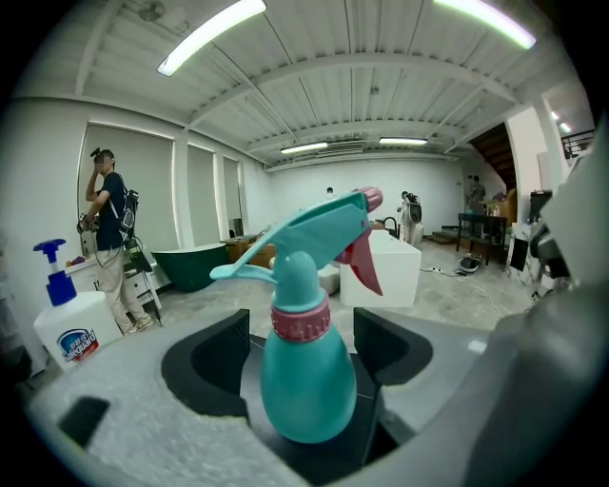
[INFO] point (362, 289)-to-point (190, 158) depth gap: 84cm.
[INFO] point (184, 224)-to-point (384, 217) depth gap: 203cm.
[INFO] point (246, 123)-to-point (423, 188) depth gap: 124cm.
